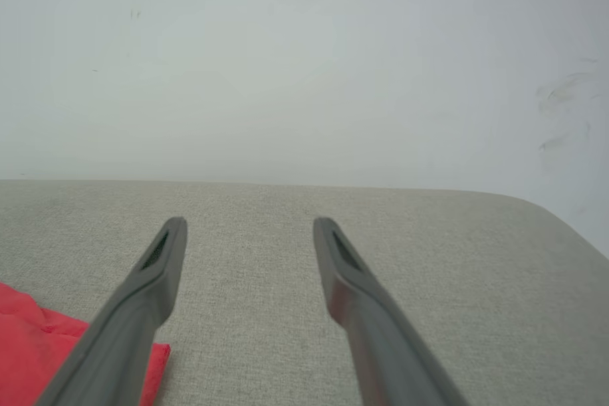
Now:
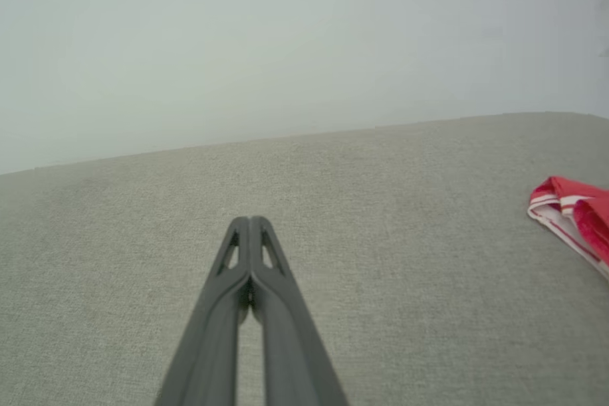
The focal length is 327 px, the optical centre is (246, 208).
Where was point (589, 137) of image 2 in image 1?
[520, 222]
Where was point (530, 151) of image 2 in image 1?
[469, 229]
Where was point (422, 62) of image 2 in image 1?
[385, 133]
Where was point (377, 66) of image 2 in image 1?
[345, 130]
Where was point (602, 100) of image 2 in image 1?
[537, 186]
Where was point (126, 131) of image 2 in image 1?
[101, 155]
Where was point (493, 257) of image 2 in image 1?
[426, 325]
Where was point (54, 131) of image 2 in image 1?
[26, 144]
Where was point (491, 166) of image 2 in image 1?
[434, 239]
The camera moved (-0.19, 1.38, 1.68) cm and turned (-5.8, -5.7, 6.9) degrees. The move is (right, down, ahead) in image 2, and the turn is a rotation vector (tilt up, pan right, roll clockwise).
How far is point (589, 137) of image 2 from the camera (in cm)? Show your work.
Same point in image 1: (520, 222)
Lens distortion: too large to triangulate
Estimated depth: about 35.0 cm
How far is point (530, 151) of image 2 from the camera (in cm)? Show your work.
Same point in image 1: (469, 229)
Lens distortion: too large to triangulate
Estimated depth: about 33.9 cm
